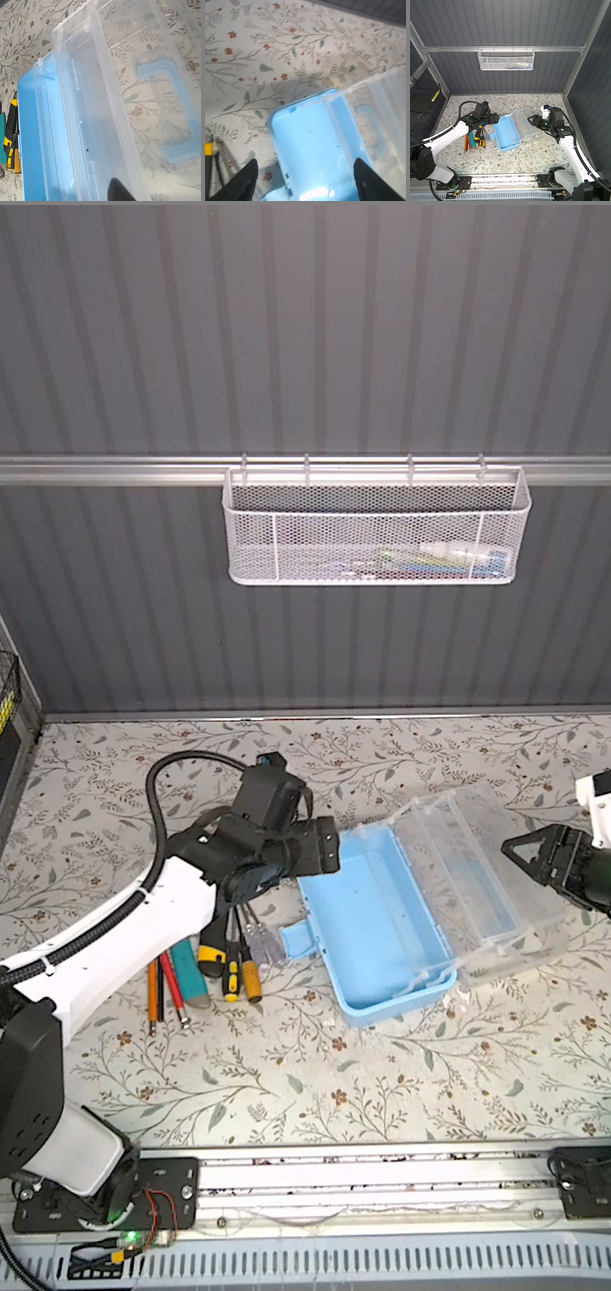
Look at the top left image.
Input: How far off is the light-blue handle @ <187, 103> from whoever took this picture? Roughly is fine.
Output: 0.27 meters.
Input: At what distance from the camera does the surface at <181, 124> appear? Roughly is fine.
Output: 0.27 meters.
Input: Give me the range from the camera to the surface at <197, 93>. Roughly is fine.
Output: 0.27 meters.
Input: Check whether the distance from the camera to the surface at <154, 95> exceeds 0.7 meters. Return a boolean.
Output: False
